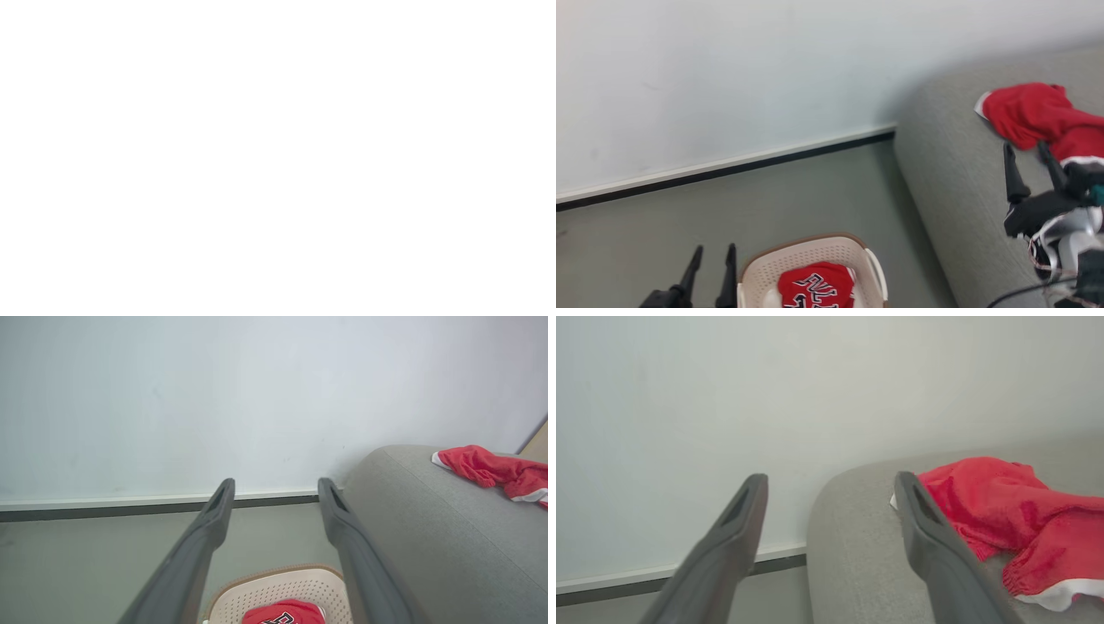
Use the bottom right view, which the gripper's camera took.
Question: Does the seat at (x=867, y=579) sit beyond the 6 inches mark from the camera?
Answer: yes

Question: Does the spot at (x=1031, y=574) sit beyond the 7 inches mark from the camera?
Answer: yes

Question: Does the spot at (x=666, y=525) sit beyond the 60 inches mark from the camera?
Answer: no

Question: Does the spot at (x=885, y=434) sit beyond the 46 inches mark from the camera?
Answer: no

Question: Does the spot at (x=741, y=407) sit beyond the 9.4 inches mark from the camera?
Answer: yes

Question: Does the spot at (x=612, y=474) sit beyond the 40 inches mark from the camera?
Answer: no

